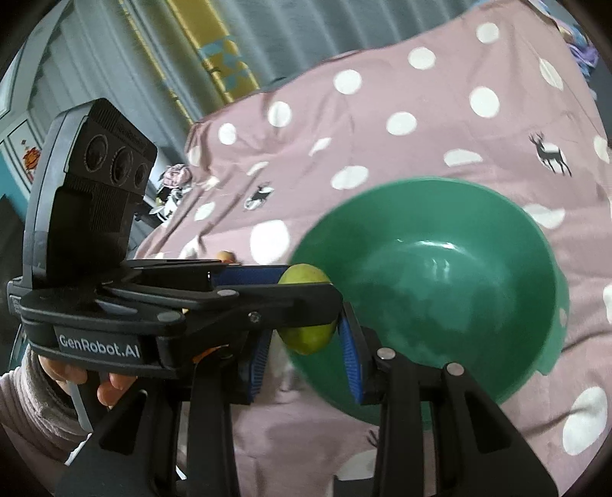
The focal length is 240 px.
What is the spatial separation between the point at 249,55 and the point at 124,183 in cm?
106.4

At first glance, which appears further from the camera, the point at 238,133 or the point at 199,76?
the point at 199,76

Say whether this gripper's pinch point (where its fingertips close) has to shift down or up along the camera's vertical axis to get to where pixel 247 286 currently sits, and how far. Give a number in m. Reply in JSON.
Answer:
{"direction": "up", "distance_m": 0.022}

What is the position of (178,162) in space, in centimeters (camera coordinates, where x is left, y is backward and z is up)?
(77.3, -118.9, 52.2)

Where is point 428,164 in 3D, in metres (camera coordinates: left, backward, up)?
(-0.196, -0.329, 0.138)

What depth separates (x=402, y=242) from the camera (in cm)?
23.7

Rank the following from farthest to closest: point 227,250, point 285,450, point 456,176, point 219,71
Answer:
point 219,71, point 227,250, point 456,176, point 285,450

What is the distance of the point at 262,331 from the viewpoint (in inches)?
3.42

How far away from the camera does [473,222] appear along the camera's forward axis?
7.04 inches

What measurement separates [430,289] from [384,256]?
0.061 metres

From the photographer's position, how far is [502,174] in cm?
23.9

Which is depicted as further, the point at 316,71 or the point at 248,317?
the point at 316,71

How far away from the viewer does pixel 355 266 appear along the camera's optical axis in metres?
0.241

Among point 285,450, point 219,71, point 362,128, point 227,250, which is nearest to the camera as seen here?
point 285,450

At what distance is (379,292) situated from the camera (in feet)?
0.729

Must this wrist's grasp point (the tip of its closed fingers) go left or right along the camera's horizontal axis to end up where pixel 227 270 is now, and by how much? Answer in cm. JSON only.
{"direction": "left", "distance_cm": 4.8}

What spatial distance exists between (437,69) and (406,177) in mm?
321

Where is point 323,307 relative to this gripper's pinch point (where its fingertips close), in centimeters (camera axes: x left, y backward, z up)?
(-0.5, 3.3, 1.2)

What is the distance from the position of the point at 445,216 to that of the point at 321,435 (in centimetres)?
22.1

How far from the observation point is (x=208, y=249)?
0.408m

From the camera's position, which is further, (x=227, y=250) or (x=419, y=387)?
(x=227, y=250)

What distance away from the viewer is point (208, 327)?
0.064 meters

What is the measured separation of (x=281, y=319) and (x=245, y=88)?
115.1 cm

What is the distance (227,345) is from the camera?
78 mm

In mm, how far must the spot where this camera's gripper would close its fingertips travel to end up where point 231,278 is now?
50

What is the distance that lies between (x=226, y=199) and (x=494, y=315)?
1.883 feet

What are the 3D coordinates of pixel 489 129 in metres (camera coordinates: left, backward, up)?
(-0.355, -0.310, 0.236)
